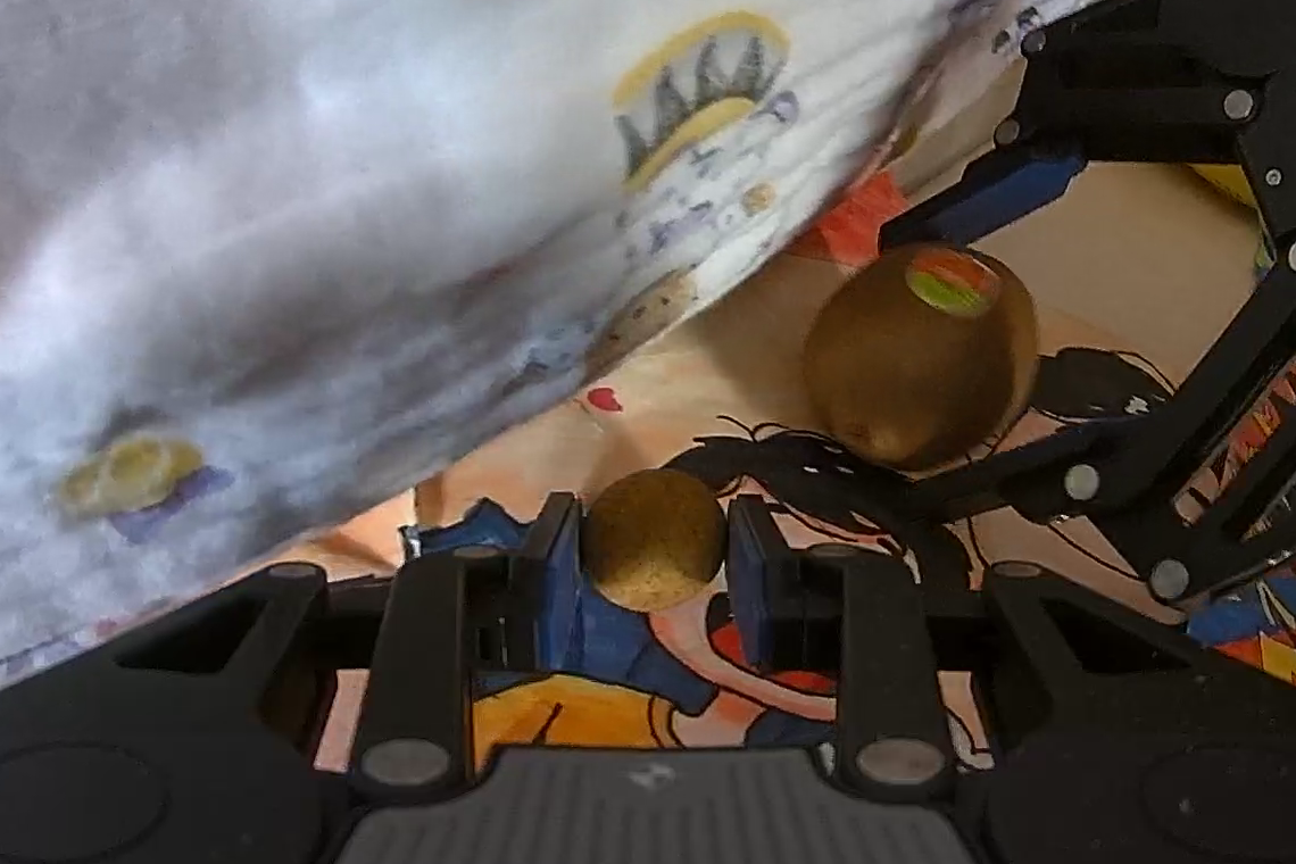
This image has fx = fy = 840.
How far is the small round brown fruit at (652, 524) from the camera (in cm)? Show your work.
Real span ≈ 2.6 cm
Opposite edges: (648, 611), (655, 470)
Span in pixels = √((655 - 648)² + (611 - 470)²) = 141 px
Distance = focal length · real span / span in pixels = 840 · 2.6 / 141 = 15.5 cm
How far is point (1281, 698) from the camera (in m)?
0.055
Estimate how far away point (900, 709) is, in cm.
6.7
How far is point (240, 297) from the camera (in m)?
0.066
